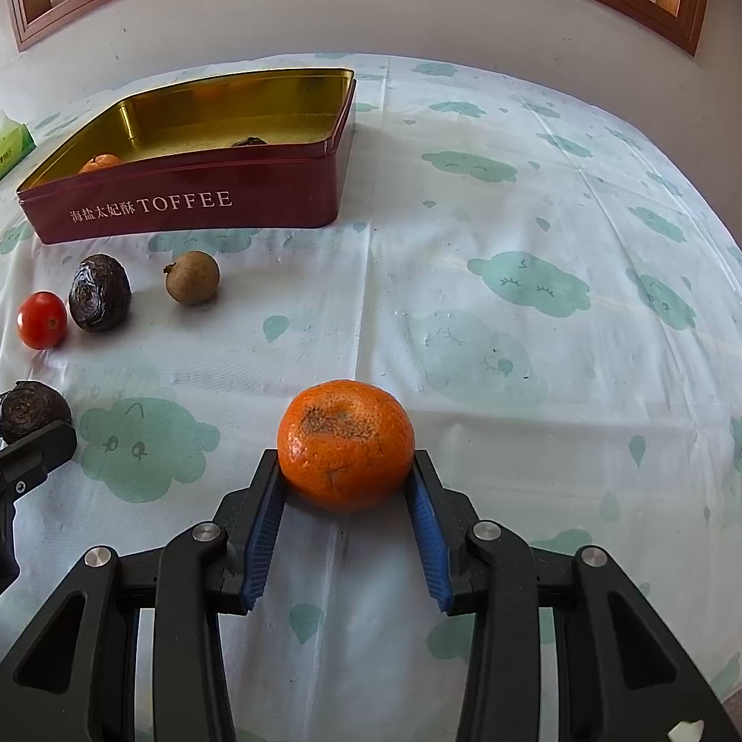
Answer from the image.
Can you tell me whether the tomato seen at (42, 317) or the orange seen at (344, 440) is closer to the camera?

the orange

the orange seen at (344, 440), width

around 1.5in

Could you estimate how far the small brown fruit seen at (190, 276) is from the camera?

around 6.0in

